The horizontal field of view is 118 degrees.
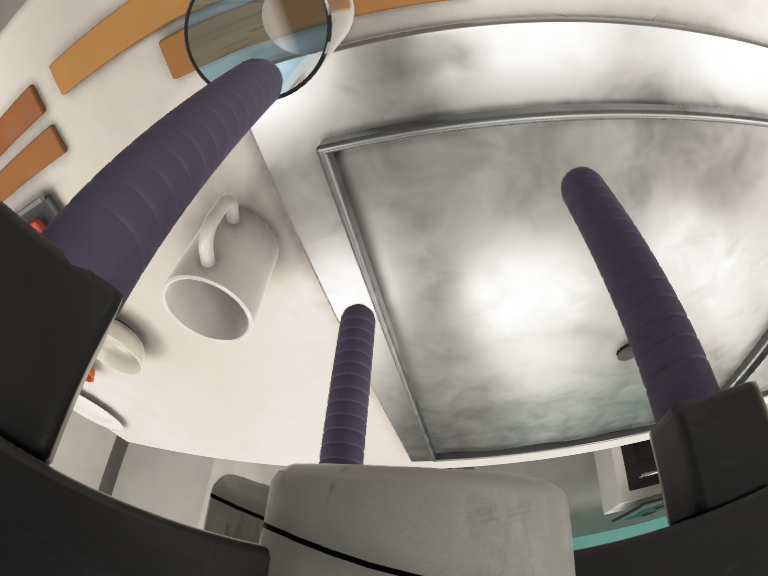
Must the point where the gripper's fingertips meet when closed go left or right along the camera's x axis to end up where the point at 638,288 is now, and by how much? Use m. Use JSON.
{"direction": "right", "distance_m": 0.055}

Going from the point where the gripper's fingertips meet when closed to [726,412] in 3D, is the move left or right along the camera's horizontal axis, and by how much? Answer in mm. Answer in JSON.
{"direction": "right", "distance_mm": 61}

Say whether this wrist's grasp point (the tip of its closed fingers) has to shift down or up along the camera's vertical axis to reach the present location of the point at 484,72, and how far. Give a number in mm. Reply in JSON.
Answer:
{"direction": "up", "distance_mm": 107}

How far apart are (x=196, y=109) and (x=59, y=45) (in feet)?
1.073

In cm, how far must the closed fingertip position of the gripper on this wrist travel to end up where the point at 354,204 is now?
16.4

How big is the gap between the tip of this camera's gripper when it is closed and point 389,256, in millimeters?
195

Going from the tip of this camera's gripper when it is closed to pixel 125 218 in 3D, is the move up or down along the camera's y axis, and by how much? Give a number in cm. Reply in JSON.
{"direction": "down", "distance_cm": 2.4}

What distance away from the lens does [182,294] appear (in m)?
0.302

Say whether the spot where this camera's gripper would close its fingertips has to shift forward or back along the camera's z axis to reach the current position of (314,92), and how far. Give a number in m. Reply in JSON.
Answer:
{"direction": "forward", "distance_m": 0.091}

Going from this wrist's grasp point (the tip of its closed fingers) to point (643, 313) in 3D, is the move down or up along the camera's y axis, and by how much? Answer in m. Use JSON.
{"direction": "down", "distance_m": 0.039}

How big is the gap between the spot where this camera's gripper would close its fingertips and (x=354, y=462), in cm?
9.9

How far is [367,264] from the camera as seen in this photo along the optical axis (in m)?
0.323

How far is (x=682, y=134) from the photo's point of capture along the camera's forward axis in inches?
8.35

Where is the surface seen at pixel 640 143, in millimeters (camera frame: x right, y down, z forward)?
(199, -112, 226)

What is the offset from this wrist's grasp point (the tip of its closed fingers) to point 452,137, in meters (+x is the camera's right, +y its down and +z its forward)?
(0.041, -0.073, 0.110)

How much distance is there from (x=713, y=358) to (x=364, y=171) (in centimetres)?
60.1

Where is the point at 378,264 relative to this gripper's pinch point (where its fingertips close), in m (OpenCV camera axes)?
(-0.012, 0.012, 0.203)

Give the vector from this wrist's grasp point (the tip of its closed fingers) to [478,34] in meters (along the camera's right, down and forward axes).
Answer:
(0.052, -0.125, 0.055)

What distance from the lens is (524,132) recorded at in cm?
23.7
